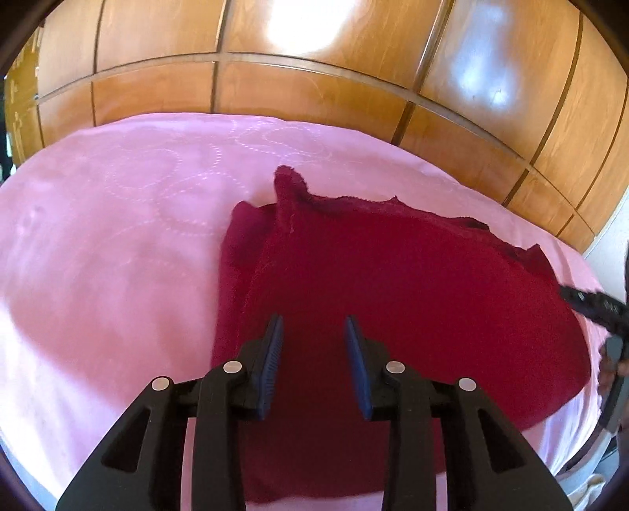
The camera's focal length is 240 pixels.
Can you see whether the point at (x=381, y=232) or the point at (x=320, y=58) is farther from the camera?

The point at (x=320, y=58) sits farther back.

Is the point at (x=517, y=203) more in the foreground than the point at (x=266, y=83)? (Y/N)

N.

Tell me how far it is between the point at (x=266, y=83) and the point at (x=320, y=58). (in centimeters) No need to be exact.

Best guess: 11 centimeters.

